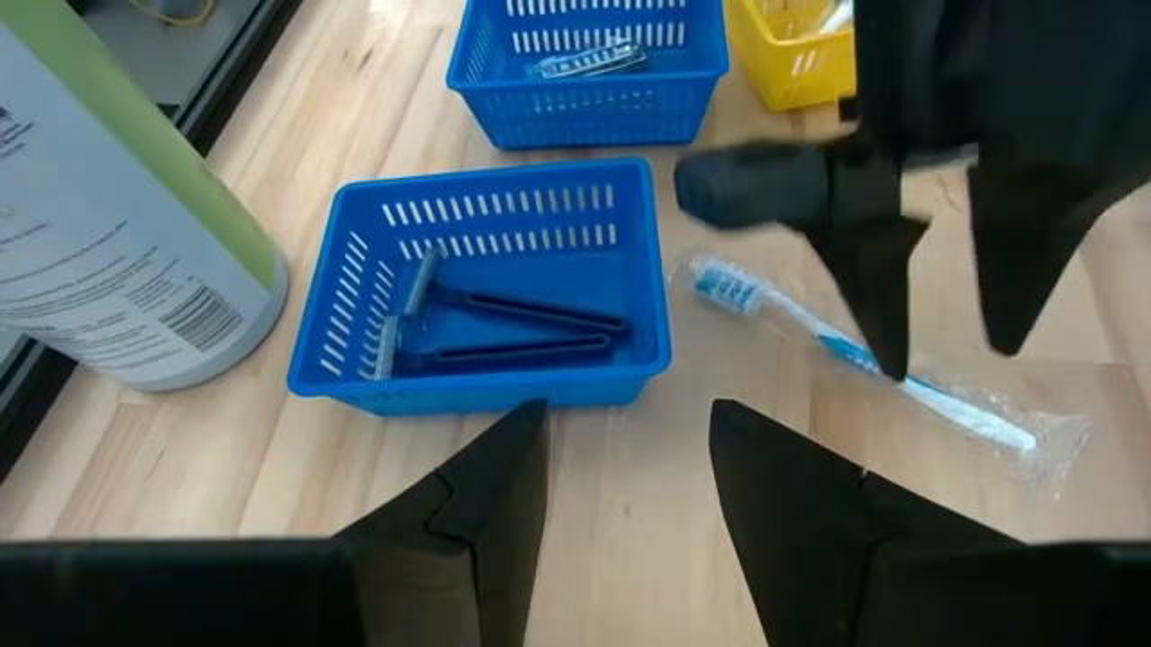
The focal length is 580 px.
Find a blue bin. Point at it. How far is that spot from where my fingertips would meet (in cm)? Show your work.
Where the fingertips would meet: pixel (634, 430), depth ≈ 11.0 cm
Blue bin: pixel (630, 108), depth ≈ 32.4 cm
Ahead = object depth - fingertip depth = 32.4 - 11.0 = 21.4 cm
Right of the fingertips ≈ 1.8 cm
Down from the fingertips ≈ -14.2 cm
Total distance = sqrt(ahead^2 + right^2 + down^2) = sqrt(21.4^2 + 1.8^2 + (-14.2)^2) = 25.7 cm
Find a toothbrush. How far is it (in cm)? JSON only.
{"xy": [732, 290], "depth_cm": 28.9}
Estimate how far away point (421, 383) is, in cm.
22.8
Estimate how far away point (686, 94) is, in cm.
31.2
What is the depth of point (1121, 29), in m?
0.126
